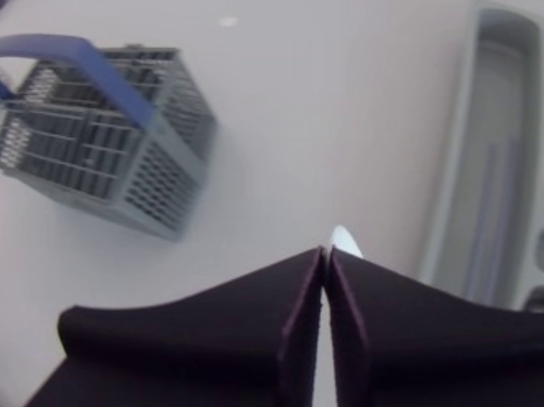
- In three-dimensional space, how far apart are the surface at column 334, row 81 and the surface at column 447, row 79 in m?
- 0.13 m
- does the surface at column 334, row 81 sit closer to the lens than the surface at column 507, row 132 does
Reply YES or NO.
- NO
- Tell which is farther away: the surface at column 433, row 228 or the surface at column 327, row 122.
- The surface at column 327, row 122 is farther.
- Estimate how far from the lens the surface at column 447, row 79 is. I need it in m.
- Its depth is about 0.36 m.
- What distance is the surface at column 211, row 118 from the camera at in m?
- Its depth is about 0.39 m.
